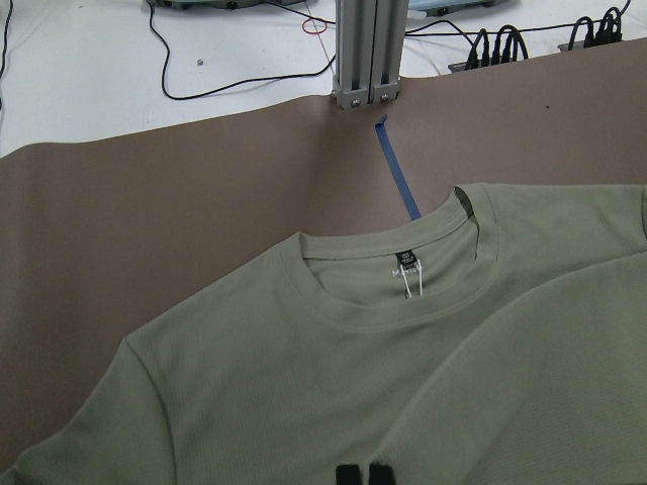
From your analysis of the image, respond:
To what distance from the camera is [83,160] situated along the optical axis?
0.482 metres

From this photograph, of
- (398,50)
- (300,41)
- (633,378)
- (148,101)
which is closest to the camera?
(633,378)

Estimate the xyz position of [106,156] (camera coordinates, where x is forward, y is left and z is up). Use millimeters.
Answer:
(485, 226, 88)

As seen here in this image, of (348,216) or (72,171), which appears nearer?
(348,216)

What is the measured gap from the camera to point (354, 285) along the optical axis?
0.399 m

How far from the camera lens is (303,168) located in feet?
1.540

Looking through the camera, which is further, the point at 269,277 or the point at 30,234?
the point at 30,234

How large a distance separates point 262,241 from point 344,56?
0.640ft

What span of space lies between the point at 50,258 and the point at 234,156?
0.640 ft

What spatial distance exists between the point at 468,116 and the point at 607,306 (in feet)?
0.774

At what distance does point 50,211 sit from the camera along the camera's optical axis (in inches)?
17.66

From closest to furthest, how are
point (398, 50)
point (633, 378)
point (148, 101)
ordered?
point (633, 378)
point (398, 50)
point (148, 101)

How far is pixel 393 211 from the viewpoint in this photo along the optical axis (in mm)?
440

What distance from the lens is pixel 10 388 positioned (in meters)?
0.361

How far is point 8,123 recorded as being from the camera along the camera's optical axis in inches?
26.07

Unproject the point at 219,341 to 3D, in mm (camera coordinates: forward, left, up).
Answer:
(375, 84, -80)

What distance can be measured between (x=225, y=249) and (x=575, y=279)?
30.2 centimetres

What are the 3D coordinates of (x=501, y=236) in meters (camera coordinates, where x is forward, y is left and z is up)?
(0.419, -0.159, 0.004)

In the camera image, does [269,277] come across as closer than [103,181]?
Yes

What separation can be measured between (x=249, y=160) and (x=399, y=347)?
0.790ft

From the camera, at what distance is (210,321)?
38.3 centimetres

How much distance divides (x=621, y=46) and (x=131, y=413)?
2.129 feet

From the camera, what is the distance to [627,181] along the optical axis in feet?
1.479
